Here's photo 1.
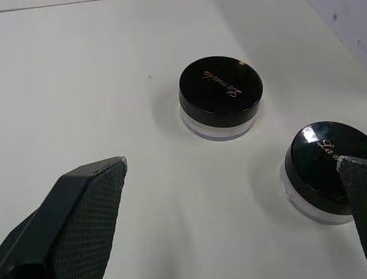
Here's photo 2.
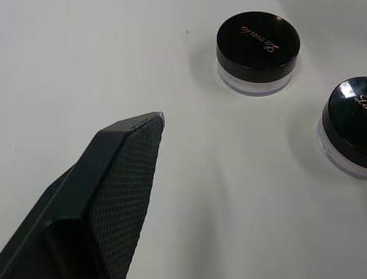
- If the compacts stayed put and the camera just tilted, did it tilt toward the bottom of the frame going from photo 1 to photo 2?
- Yes
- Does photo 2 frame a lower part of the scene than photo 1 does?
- Yes
